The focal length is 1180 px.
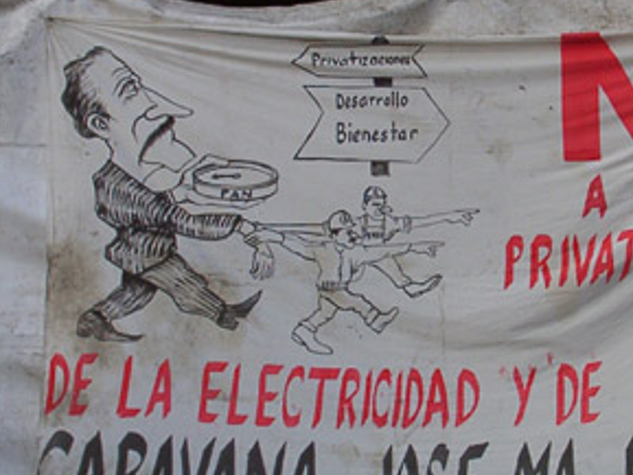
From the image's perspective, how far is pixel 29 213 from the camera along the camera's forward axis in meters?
5.07

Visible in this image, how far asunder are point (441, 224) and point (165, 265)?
3.73ft

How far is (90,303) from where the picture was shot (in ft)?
16.3

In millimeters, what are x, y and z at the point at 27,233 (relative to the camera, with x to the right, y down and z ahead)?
(-1184, -22, 5071)

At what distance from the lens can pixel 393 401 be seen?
15.6ft

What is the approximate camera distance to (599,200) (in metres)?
4.68

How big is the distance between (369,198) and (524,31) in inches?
37.2

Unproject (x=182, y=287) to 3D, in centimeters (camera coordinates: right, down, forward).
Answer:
(-53, 20, 491)

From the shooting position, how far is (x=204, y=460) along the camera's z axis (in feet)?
15.9

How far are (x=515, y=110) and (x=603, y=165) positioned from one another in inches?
16.5

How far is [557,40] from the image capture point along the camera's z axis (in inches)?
187

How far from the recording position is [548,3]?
480 centimetres

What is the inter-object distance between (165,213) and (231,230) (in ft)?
0.93

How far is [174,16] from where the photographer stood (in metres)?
5.00

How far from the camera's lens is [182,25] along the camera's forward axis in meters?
4.95

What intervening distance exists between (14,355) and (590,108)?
2.57 meters

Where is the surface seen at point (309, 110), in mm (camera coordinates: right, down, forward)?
(-24, -522, 4866)

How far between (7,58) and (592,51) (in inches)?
96.3
